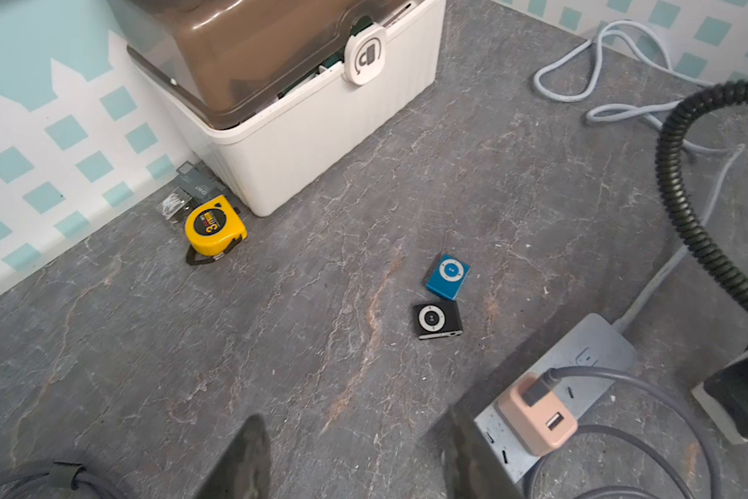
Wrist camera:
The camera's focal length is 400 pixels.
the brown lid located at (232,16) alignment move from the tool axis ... Left: 4 inches, up: 3 inches
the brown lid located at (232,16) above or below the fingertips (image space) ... Above
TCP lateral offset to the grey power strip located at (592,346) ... Right: 8 inches
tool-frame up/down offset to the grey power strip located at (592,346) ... Down: 6 inches
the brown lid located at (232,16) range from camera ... 12 inches
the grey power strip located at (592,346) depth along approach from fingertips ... 7 inches
